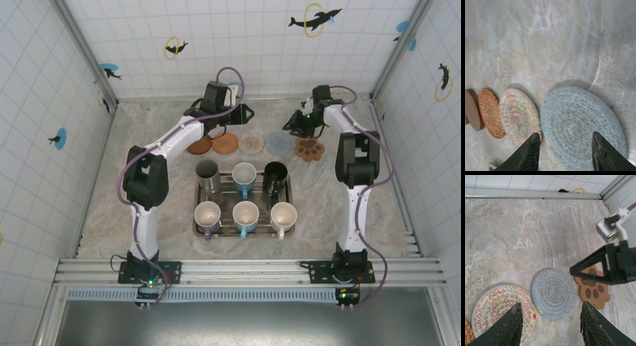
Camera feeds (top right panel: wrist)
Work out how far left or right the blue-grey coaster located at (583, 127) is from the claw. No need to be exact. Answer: 2 cm right
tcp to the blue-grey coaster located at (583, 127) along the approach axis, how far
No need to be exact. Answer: about 4 cm
